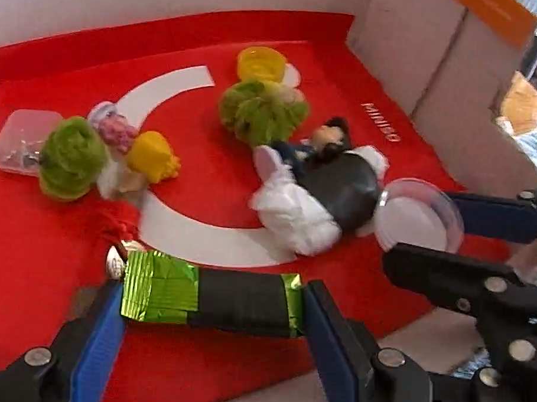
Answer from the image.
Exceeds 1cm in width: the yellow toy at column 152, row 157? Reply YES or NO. YES.
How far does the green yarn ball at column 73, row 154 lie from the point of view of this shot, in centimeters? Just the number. 14
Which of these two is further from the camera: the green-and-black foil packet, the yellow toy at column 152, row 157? yellow toy
